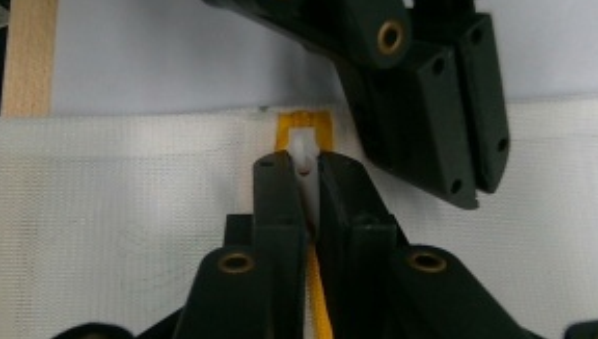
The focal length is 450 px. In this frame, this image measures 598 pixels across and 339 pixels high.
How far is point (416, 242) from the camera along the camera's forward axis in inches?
4.45

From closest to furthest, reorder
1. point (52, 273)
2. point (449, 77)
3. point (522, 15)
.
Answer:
point (449, 77) → point (52, 273) → point (522, 15)

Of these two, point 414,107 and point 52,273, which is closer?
point 414,107

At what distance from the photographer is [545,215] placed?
117 mm

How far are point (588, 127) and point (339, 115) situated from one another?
0.07 m

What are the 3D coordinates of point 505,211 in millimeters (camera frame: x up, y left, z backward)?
(-10, -51, -116)

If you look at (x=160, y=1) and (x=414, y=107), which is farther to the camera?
(x=160, y=1)

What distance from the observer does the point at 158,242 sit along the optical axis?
0.11 metres

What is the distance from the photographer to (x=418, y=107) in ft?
0.26

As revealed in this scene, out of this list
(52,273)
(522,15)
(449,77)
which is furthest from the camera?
(522,15)

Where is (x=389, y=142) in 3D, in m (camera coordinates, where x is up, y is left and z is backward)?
(0.005, -0.018, -0.091)

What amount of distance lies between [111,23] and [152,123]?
0.097 ft

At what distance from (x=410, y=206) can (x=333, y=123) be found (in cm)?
2.8

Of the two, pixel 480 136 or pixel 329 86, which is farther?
pixel 329 86

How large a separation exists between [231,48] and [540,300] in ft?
0.32

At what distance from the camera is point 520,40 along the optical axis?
125 millimetres

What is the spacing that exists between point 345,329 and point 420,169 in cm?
3.7

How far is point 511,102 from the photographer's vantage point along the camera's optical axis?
0.12 metres

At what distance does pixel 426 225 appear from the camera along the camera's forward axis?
0.11 m

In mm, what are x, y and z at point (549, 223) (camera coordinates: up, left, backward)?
(-13, -62, -116)

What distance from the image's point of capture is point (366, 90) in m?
0.09

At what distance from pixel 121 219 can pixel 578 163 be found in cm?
11.5

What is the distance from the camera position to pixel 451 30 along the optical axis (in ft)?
0.26
